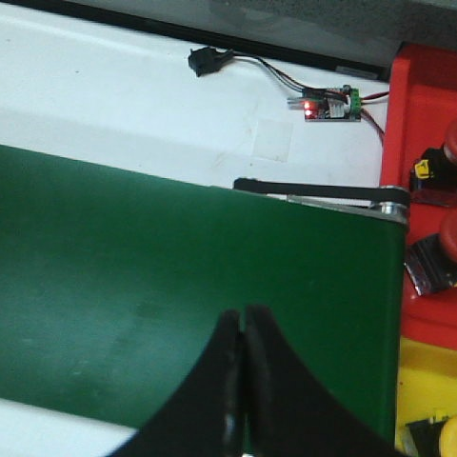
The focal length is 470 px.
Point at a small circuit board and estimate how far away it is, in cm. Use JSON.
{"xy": [332, 104], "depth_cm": 40.8}
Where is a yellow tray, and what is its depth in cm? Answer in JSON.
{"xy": [453, 381], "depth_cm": 31.7}
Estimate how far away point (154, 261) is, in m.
0.276
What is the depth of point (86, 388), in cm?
24.7
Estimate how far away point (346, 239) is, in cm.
28.6
